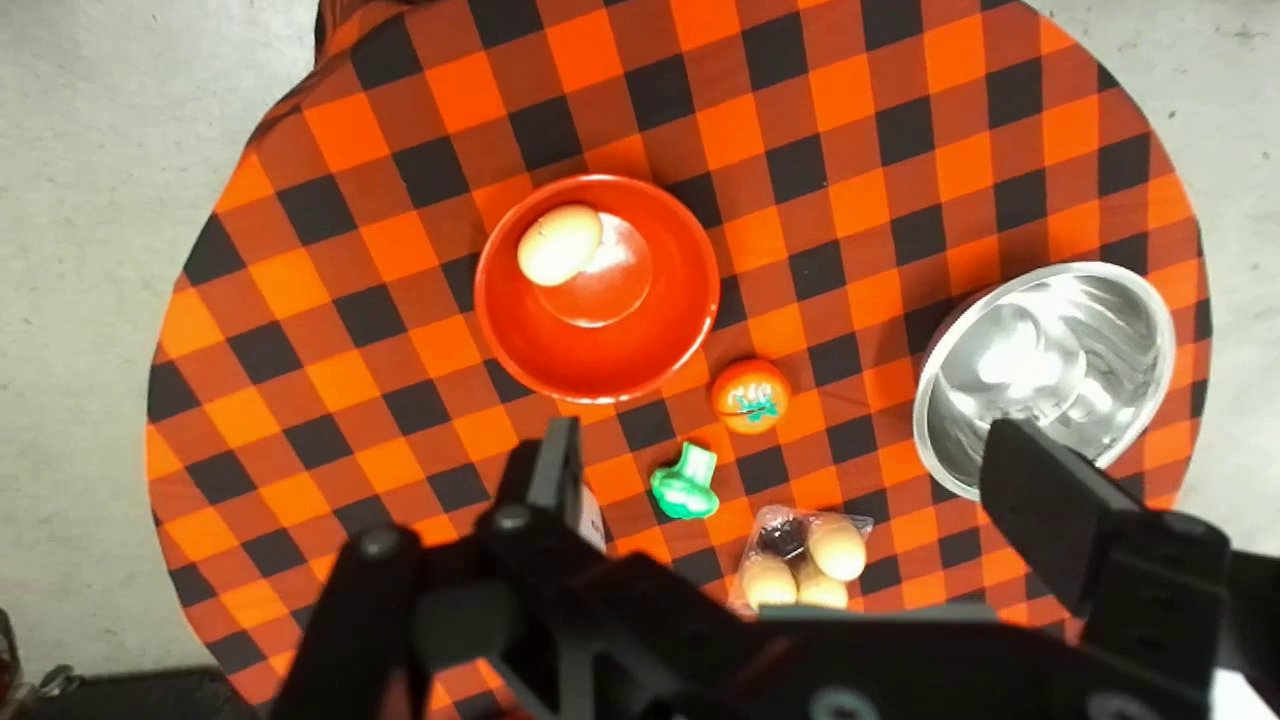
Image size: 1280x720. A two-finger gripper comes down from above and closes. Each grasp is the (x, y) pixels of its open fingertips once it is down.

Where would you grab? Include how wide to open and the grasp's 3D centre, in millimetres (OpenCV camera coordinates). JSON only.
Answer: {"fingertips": [[580, 154], [584, 275]], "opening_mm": 85, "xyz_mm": [-42, -102, 513]}

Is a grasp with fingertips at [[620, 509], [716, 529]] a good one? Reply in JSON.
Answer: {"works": false, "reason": "misses"}

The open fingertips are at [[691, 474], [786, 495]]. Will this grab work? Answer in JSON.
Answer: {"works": false, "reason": "finger_hits_object"}

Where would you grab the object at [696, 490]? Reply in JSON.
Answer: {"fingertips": [[640, 484], [727, 462]]}

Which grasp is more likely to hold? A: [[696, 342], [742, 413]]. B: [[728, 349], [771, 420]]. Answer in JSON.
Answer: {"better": "B", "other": "finger_hits_object"}

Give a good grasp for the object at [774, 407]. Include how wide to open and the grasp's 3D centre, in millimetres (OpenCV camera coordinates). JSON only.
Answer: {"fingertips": [[701, 409], [792, 366]], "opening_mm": 80, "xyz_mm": [82, 20, 583]}

